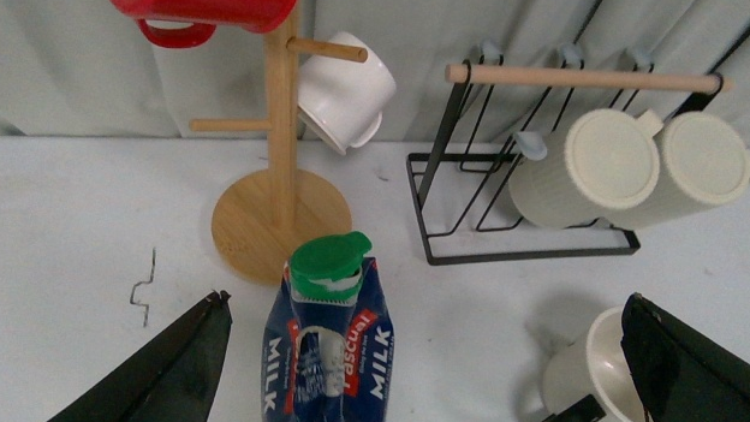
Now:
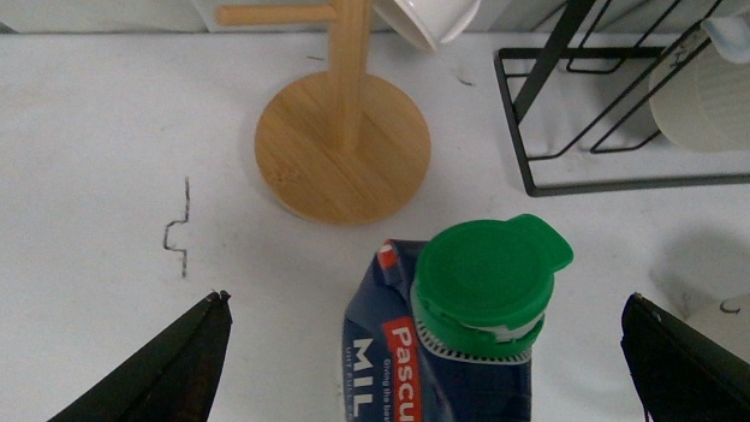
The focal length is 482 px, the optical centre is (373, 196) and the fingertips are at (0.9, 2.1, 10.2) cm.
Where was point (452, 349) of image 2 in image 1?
[305, 296]
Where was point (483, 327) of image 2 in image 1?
[319, 280]
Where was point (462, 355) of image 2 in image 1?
[310, 299]
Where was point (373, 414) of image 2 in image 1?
[277, 385]
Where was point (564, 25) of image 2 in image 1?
[439, 136]
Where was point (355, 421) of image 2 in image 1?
[266, 394]
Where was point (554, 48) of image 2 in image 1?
[436, 153]
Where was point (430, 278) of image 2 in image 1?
[296, 260]
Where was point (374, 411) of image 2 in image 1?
[278, 383]
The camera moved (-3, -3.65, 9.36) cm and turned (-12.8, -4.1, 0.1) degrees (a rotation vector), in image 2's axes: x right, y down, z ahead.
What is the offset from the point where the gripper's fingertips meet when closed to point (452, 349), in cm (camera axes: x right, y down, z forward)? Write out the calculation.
Match in image 1: (305, 296)
Lens distortion: small
With the camera's turn undone = (305, 296) rotated by (12.8, 4.1, -0.1) degrees = (341, 187)
Shift in y = 187 - 349 = -162 px
Pixels from centre = 187 - 196 = -9 px
Depth = (focal length * move down - pixels from centre * move ahead) / shift = (482 * (-3.65) - (-9) * 9.36) / (-162) = (-1759.3 - (-84.24)) / (-162) = -1675.06 / (-162) = 10.3 cm
Right of the camera = (x - centre x) * depth / focal length = (452 - 373) * 10.3 / 482 = 1.7 cm
Down from the camera = (y - centre y) * depth / focal length = (349 - 196) * 10.3 / 482 = 3.3 cm
Offset = (right, down, depth) - fingertips = (1.7, 3.3, 10.3) - (0.9, 2.1, 10.2) = (0.8, 1.2, 0.1) cm
Is that point where the fingertips would close? maybe
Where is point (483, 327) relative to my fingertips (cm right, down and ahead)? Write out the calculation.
Match in image 1: (319, 280)
Lens distortion: small
With the camera's turn undone = (319, 280) rotated by (12.8, 4.1, -0.1) degrees = (354, 171)
Shift in y = 171 - 327 = -156 px
Pixels from centre = 171 - 196 = -25 px
Depth = (focal length * move down - pixels from centre * move ahead) / shift = (482 * (-3.65) - (-25) * 9.36) / (-156) = (-1759.3 - (-234)) / (-156) = -1525.3 / (-156) = 9.8 cm
Right of the camera = (x - centre x) * depth / focal length = (483 - 373) * 9.8 / 482 = 2.2 cm
Down from the camera = (y - centre y) * depth / focal length = (327 - 196) * 9.8 / 482 = 2.7 cm
Offset = (right, down, depth) - fingertips = (2.2, 2.7, 9.8) - (0.9, 2.1, 10.2) = (1.3, 0.6, -0.4) cm
Is that point where the fingertips would close? yes
